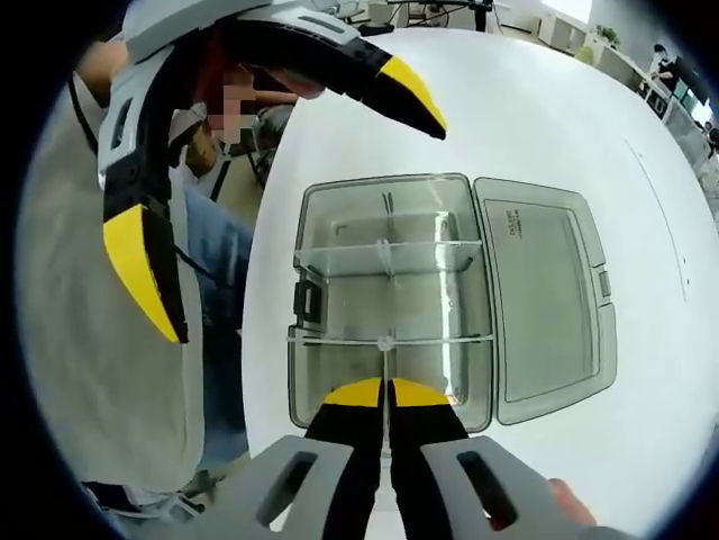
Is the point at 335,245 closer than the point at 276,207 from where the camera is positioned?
Yes

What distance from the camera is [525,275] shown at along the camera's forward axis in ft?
0.489

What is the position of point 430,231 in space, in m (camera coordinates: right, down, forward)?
(0.042, -0.035, 0.186)

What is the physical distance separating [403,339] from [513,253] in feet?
0.332

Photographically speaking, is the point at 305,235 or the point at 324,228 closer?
the point at 305,235

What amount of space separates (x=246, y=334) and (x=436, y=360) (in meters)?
0.162

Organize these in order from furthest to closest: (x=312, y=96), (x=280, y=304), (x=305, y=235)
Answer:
(x=280, y=304)
(x=305, y=235)
(x=312, y=96)

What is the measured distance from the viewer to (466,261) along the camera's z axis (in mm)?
152

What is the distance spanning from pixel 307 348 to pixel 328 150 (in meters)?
0.204

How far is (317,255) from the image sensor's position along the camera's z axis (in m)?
0.145

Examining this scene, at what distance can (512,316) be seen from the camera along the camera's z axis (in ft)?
0.472

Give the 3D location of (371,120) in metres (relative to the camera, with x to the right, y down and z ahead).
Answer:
(-0.008, -0.181, 0.239)

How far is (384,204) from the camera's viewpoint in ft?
0.591

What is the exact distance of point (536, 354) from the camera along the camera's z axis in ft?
0.440

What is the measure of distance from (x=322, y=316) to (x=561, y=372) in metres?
0.186

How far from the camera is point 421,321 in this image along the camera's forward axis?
16.8cm

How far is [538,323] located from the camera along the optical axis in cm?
14.2

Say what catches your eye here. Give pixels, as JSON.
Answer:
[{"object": "clear plastic compartment box", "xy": [393, 293]}, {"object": "thin clear divider", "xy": [385, 366]}]
